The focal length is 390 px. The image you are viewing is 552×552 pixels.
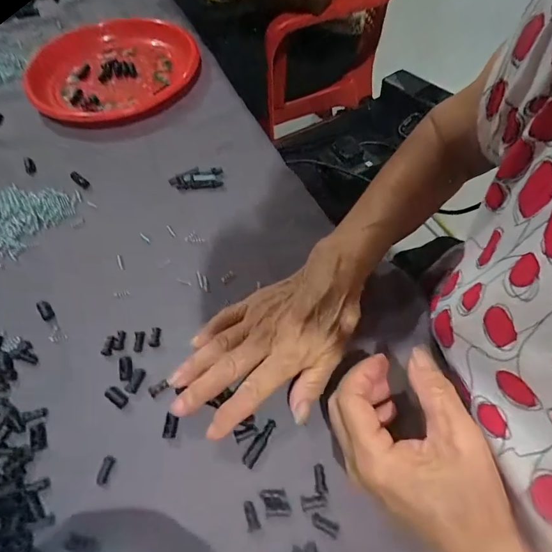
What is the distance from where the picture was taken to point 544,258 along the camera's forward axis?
0.199 m

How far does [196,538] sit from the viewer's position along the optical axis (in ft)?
0.825

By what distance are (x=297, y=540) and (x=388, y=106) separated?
0.647m

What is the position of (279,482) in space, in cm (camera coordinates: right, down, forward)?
(0.2, 14.2, 26.8)

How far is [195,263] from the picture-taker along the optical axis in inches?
14.35

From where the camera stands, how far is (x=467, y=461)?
8.00 inches

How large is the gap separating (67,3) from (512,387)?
84.1 centimetres

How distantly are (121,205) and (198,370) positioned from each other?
211 mm

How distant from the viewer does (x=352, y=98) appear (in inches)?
32.85

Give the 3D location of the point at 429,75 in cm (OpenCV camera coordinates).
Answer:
(34.8, -45.5, 89.1)

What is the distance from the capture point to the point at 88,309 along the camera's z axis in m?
0.345

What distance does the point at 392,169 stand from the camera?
0.338 metres

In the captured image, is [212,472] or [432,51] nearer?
[212,472]

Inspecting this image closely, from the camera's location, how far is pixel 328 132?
66.4cm

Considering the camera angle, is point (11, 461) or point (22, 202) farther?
point (22, 202)

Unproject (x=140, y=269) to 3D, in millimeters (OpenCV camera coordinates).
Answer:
(-129, -6, 366)

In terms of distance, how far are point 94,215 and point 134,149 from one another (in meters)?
0.098

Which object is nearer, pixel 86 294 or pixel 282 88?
pixel 86 294

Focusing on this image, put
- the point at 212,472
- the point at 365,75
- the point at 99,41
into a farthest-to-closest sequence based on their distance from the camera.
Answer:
the point at 365,75 → the point at 99,41 → the point at 212,472

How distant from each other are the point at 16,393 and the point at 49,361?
0.032 metres

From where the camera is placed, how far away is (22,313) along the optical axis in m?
0.340

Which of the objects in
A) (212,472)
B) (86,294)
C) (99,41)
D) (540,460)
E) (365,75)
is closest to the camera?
(540,460)

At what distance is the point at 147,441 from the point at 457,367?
226mm
